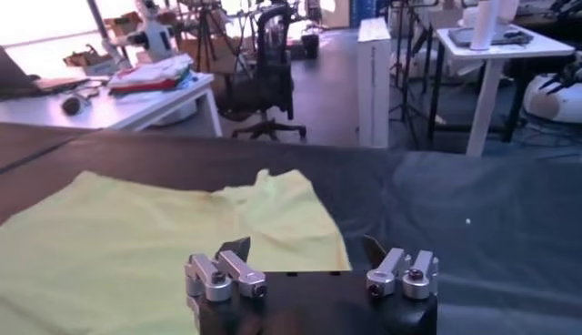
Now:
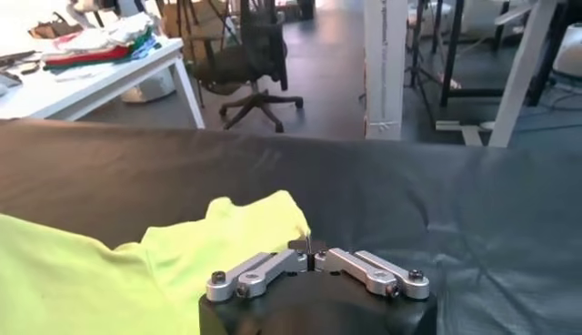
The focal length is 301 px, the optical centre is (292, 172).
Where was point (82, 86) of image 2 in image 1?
[140, 108]
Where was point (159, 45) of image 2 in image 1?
[196, 79]
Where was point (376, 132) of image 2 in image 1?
hidden
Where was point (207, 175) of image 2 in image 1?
[253, 164]
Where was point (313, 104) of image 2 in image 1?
[315, 132]
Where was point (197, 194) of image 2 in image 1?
[248, 173]
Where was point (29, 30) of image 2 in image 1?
[64, 58]
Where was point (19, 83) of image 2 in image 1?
[89, 104]
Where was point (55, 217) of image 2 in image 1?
[159, 184]
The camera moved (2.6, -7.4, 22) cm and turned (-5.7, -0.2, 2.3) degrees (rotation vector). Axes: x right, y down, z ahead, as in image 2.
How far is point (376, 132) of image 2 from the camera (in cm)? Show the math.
Same point in image 1: hidden, so can't triangulate
Depth ≈ 103.7 cm
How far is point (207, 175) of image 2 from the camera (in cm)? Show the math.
Same point in image 1: (253, 164)
Lens distortion: small
Without the rotation = (253, 164) rotated by (5.7, 0.2, -2.3) degrees = (253, 135)
Disparity in x = 253 - 207 = 46 px
Pixels from centre = 253 - 292 = -39 px
Depth = (focal length × move right - pixels from centre × move ahead) / disparity = (301 × 2.6 - (-39) × 22) / 46 = (782.6 - (-858)) / 46 = 1640.6 / 46 = 35.7 cm
